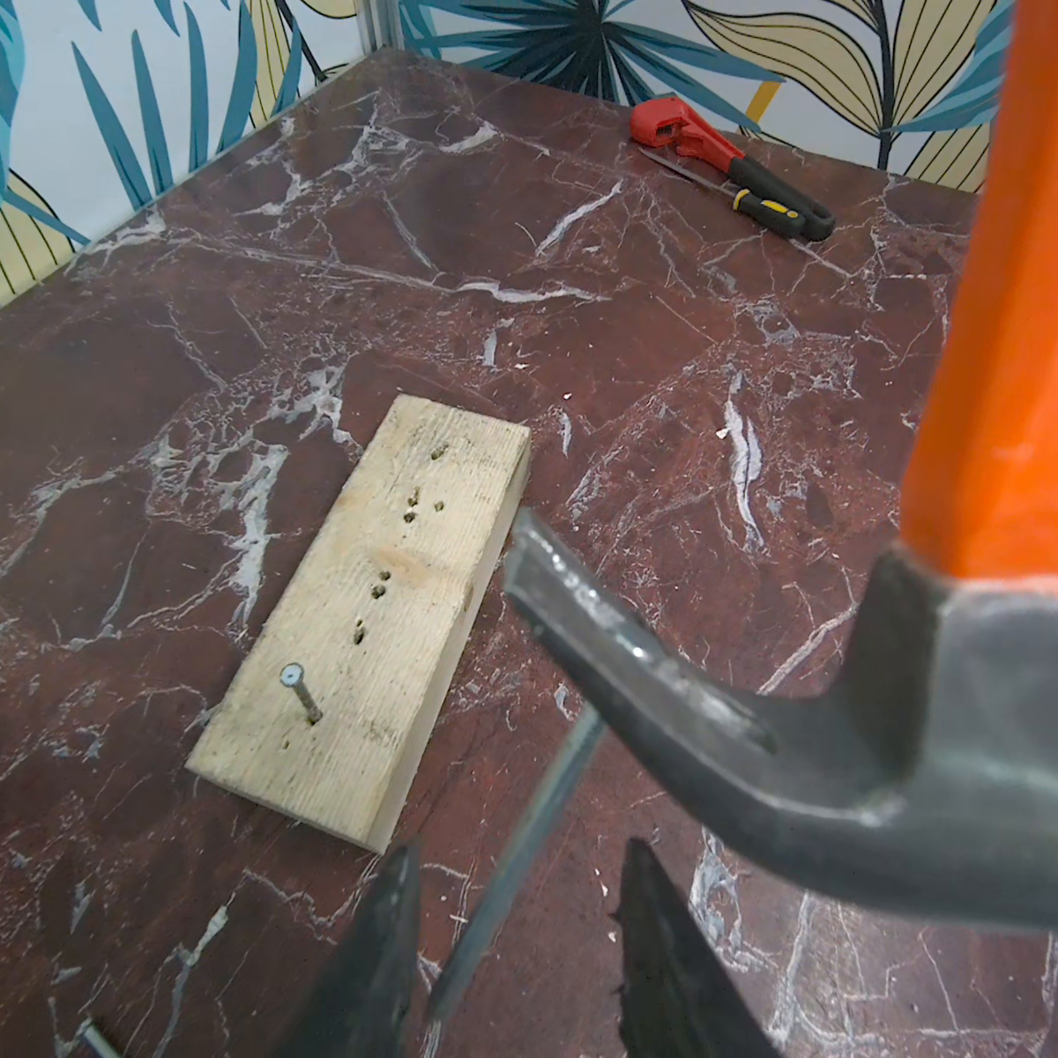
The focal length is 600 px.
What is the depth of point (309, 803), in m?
0.226
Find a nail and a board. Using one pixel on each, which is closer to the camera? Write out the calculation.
Nail: at (292, 677), depth ~ 20.4 cm
Board: at (380, 600), depth ~ 27.1 cm
Depths: 20.4 < 27.1
Closer: nail
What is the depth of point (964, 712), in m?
0.061
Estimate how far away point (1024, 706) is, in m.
0.060
